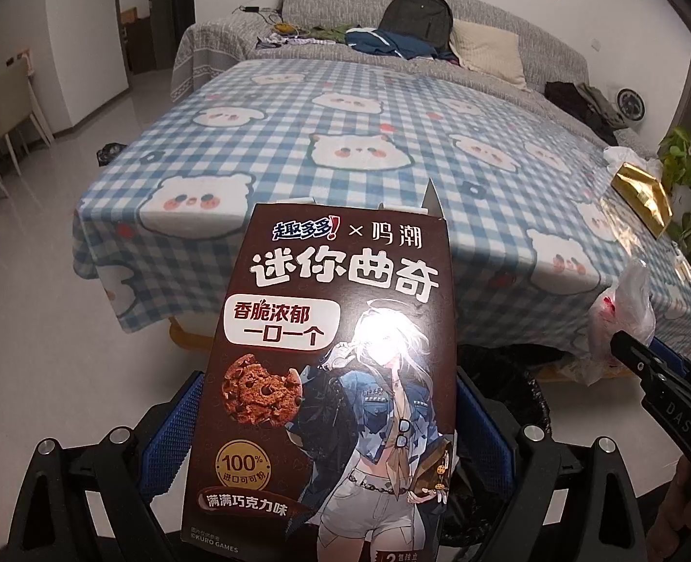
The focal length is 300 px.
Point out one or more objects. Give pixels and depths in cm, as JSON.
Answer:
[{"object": "brown cookie box", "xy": [328, 389], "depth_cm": 9.2}]

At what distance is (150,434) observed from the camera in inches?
2.51

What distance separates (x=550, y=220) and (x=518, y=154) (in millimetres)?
157

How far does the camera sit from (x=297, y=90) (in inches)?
15.74

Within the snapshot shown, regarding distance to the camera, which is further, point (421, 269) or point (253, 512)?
point (421, 269)

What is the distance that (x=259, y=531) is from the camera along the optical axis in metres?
0.064

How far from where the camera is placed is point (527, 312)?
27.4 cm

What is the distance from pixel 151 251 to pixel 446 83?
698 millimetres

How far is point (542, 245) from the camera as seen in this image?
236 mm

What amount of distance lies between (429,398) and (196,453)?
8.0cm

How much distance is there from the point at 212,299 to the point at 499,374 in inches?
16.16

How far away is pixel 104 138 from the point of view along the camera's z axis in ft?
4.521

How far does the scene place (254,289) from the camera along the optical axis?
111mm

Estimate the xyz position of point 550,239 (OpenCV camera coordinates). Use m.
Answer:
(0.204, -0.043, 0.244)

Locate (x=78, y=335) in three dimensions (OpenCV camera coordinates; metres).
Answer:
(-0.734, 0.141, 0.570)

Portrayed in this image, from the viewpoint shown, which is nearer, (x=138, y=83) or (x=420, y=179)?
(x=420, y=179)

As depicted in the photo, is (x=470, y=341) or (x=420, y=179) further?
(x=470, y=341)

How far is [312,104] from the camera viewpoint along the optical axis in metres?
0.362
